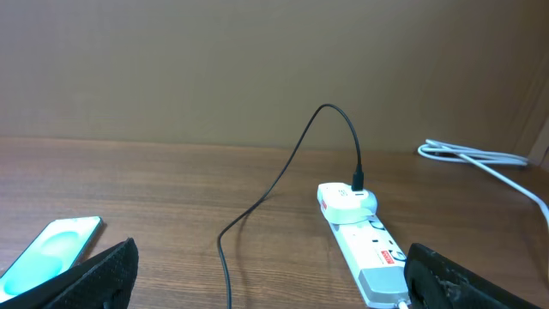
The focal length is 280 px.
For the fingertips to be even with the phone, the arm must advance 18 centimetres.
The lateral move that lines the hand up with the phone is 26 centimetres left.
